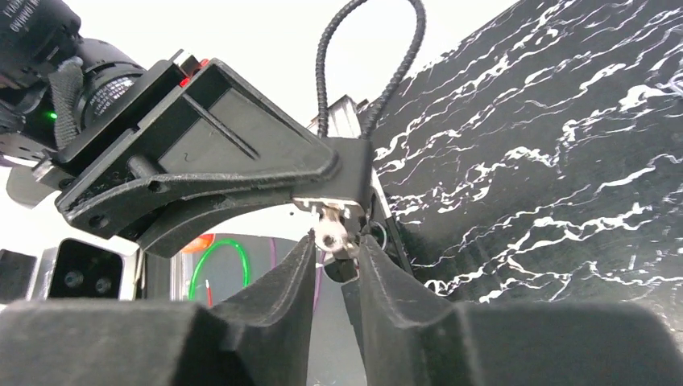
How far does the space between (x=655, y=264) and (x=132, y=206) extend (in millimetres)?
483

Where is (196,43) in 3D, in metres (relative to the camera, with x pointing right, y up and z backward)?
(-0.237, 0.248, -0.563)

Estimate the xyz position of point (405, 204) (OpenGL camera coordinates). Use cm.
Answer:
(10.2, -1.3, -56.5)

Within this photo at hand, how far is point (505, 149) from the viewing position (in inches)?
19.79

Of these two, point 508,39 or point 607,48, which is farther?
point 508,39

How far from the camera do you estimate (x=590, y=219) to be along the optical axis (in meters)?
0.41

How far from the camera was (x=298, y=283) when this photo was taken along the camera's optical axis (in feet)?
0.36

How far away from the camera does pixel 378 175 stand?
0.61 metres

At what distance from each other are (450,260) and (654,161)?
263 mm

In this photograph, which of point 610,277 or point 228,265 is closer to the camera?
point 610,277

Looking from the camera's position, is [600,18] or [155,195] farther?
[600,18]

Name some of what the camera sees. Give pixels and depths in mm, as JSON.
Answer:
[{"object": "key", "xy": [330, 232], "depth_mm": 149}]

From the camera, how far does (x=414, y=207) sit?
55.2 cm

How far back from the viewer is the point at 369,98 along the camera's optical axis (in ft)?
2.32

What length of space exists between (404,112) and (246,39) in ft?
0.97

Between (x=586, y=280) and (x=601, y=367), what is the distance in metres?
0.46

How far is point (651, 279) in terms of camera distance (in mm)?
366

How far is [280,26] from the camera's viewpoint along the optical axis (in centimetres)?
56.9
